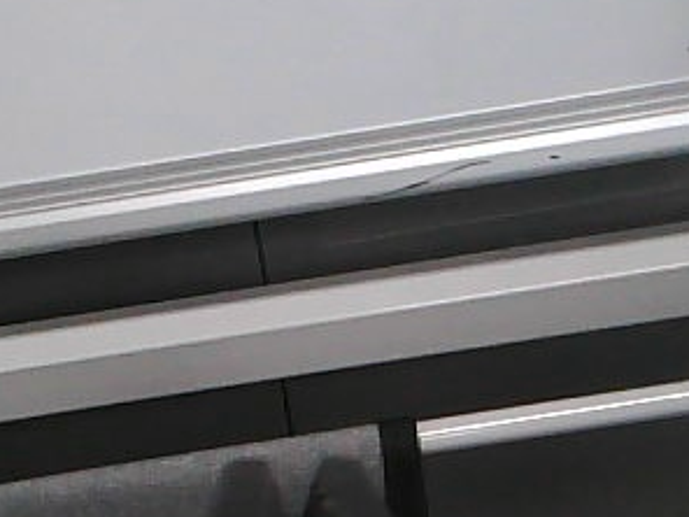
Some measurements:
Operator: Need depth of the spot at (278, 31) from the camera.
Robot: Depth: 27 cm.
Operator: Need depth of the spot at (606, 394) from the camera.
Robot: Depth: 36 cm.
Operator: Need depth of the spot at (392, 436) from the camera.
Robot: Depth: 35 cm.
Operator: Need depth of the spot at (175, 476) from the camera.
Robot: Depth: 35 cm.
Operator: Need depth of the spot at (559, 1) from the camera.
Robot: Depth: 27 cm.
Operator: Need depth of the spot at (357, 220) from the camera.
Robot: Depth: 30 cm.
